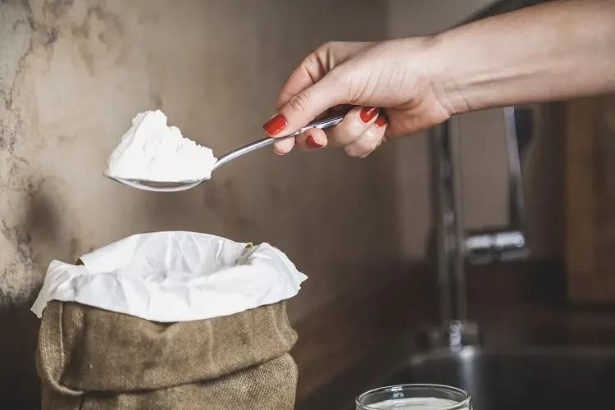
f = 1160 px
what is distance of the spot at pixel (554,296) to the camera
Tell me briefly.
Depth: 161.6 centimetres.
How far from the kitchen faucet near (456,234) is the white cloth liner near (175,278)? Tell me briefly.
About 79.8 centimetres.
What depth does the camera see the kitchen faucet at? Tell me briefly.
146.1 centimetres.
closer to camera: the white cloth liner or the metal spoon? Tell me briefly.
The white cloth liner sits closer.
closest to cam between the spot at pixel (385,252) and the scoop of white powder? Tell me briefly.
Going with the scoop of white powder.
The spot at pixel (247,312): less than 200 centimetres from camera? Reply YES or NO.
YES
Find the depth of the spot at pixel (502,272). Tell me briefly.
Looks like 164.7 centimetres.
